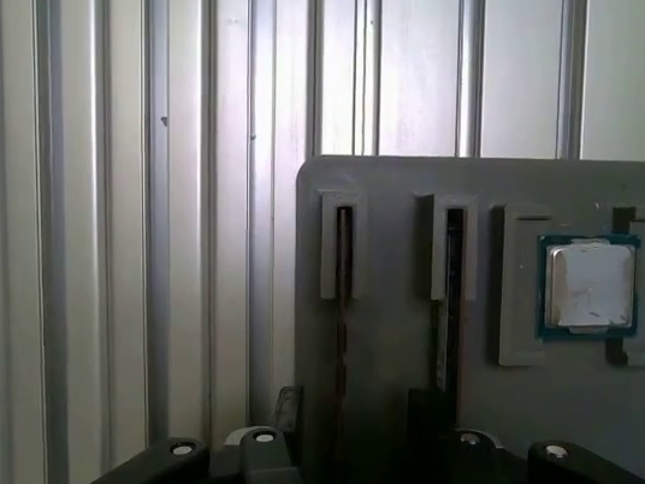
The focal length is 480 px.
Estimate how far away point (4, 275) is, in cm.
18.2
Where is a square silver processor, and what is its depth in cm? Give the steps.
Position in the image: (591, 272)
Opposite edges: (588, 332), (591, 239)
Apparent size = √((591 − 588)² + (332 − 239)²) = 93 px
Physical size ≈ 3.3 cm
Distance from the camera = focal length × physical size ÷ apparent size = 480 × 3.3 ÷ 93 = 17.0 cm
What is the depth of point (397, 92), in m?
0.180
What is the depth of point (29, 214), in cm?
18.0
